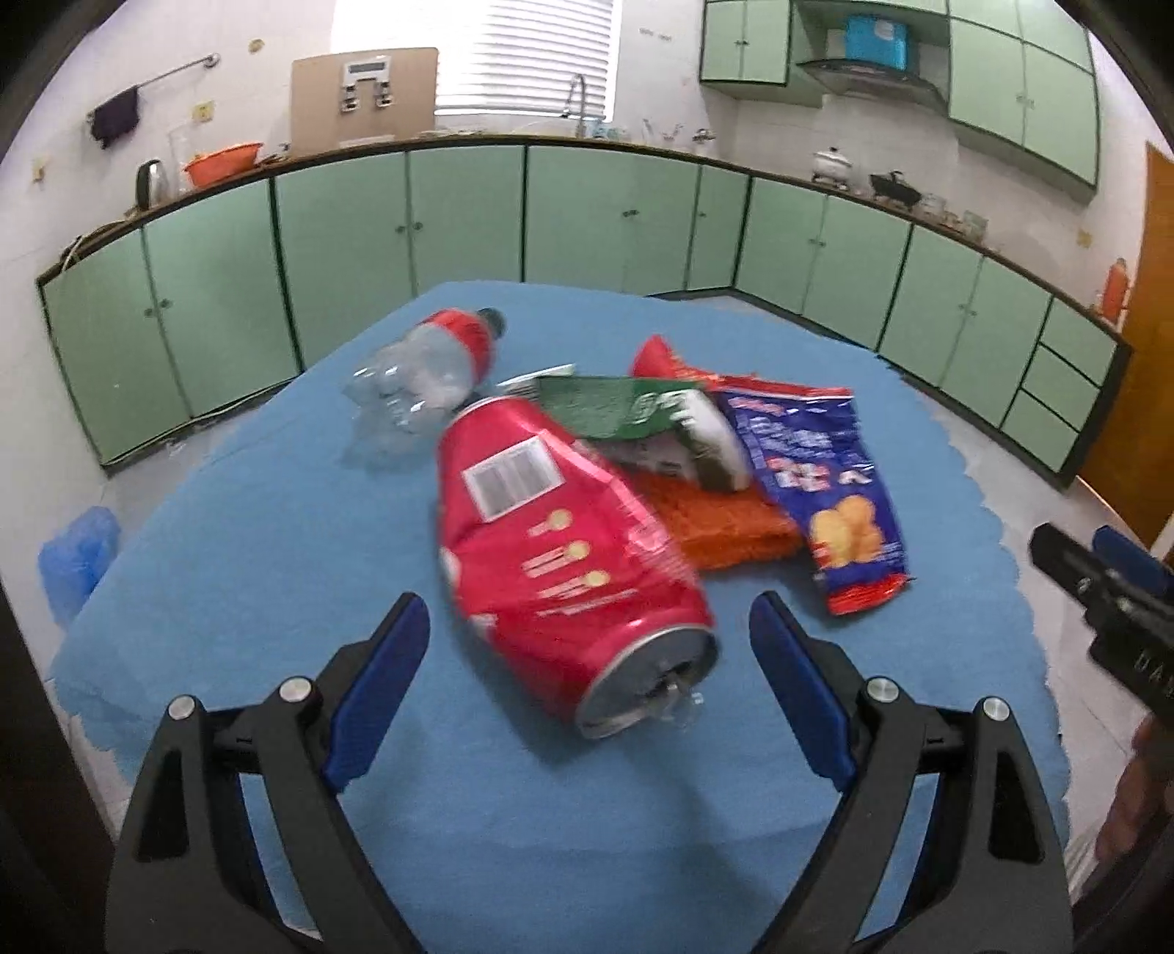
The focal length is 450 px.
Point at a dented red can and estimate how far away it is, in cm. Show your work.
Position in the image: (569, 566)
Endpoints: (482, 637), (639, 496)
Size in pixels = sqrt((639 - 482)**2 + (637 - 496)**2) = 211 px
Physical size ~ 6.0 cm
Distance = focal length * physical size / size in pixels = 450 * 6.0 / 211 = 12.8 cm
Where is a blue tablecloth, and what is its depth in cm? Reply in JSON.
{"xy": [257, 602], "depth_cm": 16.0}
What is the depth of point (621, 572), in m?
0.11
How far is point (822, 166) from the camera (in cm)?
167.3
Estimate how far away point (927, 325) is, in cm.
149.9
